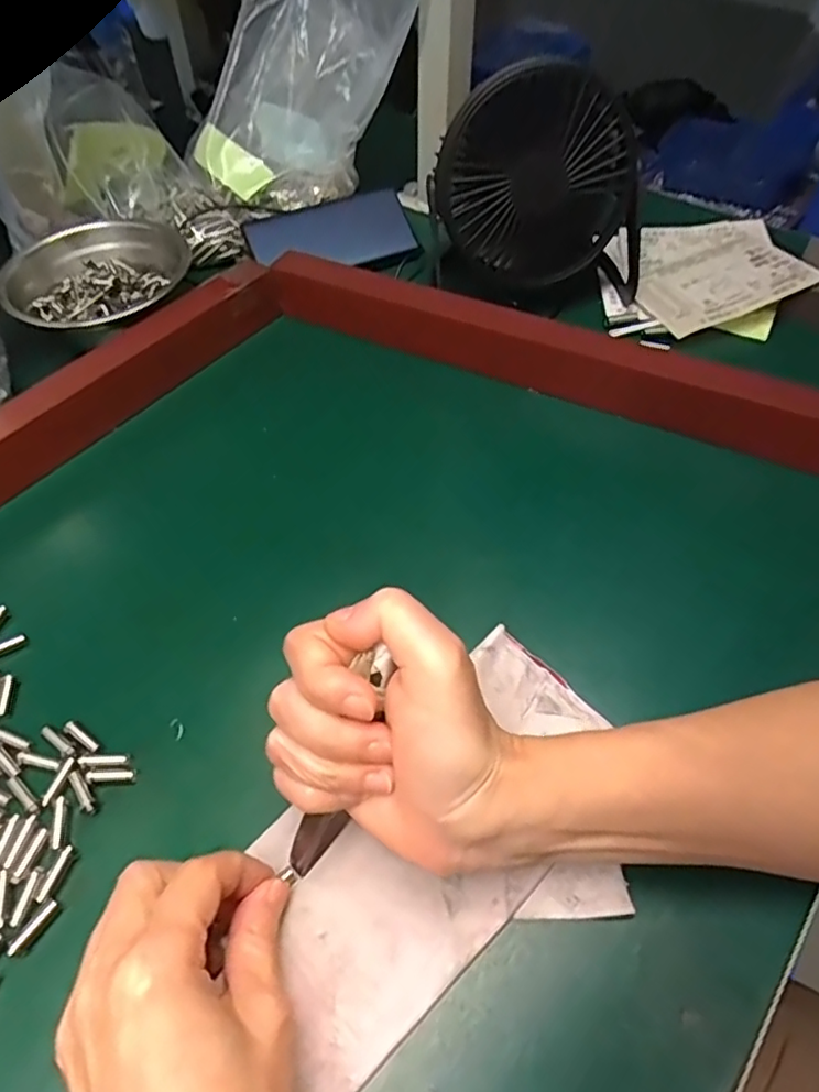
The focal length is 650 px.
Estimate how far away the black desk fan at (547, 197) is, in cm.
44.0
